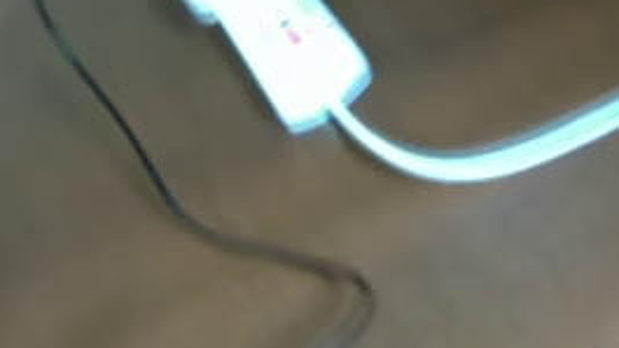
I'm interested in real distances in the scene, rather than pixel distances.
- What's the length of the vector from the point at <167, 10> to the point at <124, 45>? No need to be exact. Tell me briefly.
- Somewhere around 4 cm.
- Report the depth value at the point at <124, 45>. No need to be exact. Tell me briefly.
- 56 cm from the camera.
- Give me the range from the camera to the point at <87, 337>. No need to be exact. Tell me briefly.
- Approximately 44 cm.
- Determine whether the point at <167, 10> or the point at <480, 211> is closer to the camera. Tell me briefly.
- The point at <480, 211>, it seems.
